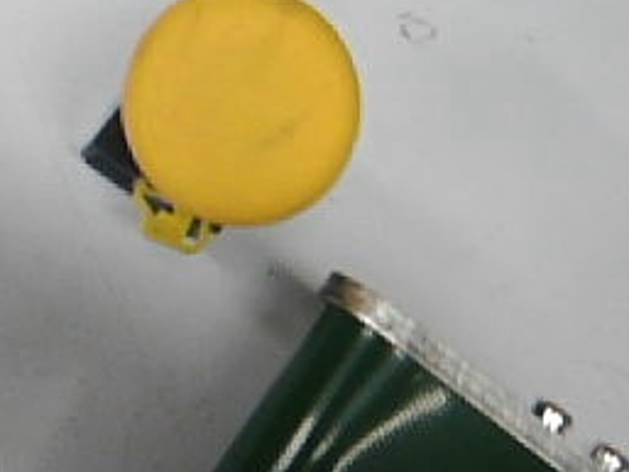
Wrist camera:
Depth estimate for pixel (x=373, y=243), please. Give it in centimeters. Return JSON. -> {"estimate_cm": 27.0}
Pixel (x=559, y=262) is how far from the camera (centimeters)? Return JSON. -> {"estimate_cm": 28.1}
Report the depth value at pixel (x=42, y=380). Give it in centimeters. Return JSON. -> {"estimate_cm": 25.2}
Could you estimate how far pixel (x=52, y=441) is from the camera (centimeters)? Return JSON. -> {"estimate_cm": 25.3}
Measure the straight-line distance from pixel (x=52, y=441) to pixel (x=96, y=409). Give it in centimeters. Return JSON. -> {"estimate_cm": 1.1}
